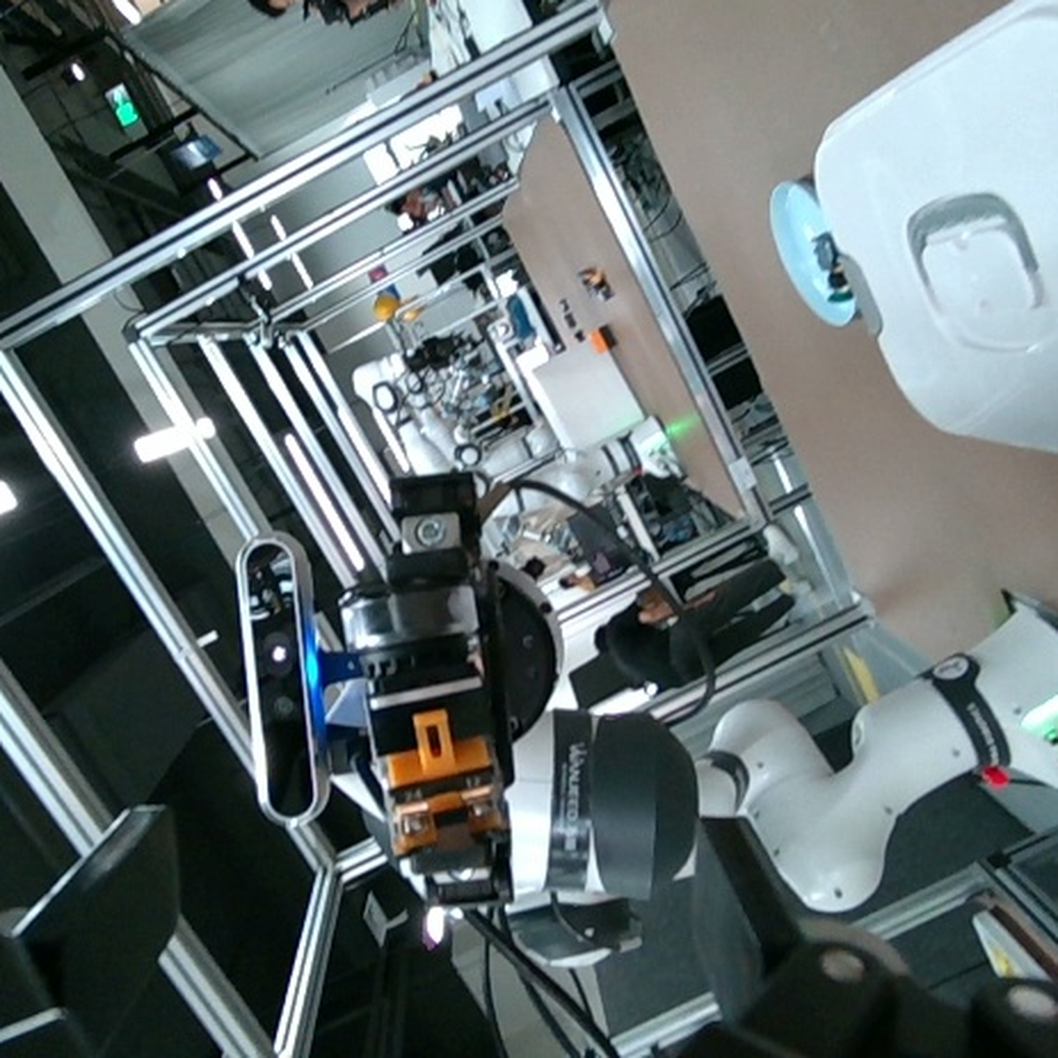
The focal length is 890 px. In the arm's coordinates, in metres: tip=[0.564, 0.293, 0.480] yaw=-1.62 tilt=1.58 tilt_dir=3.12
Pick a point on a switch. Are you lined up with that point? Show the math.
Switch: pixel (451, 775)
Where the gripper would land if it went straight down: right of the image
Error right in the image: about 0.011 m (measured parallel to the ground, though from here the point appears left of the landing spot)
Error up in the image: about -0.052 m
Image right, in the arm's axes = (cos(yaw), sin(yaw)) = (cos(-1.62), sin(-1.62)) = (-0.049, -0.999)
Image up, in the arm's axes = (-sin(yaw), cos(yaw)) = (0.999, -0.049)
Move = error right * image right + error up * image up = 0.011 * (-0.049, -0.999) + (-0.052) * (0.999, -0.049) = (-0.052, -0.008) m
Target = tip + move = (0.564, 0.293) + (-0.052, -0.008) = (0.512, 0.285) m
Distance to move = sqrt((-0.052)^2 + (-0.008)^2) = 0.053 m
Lined up (within 0.02 m)? 0.053 >= 0.02, so no
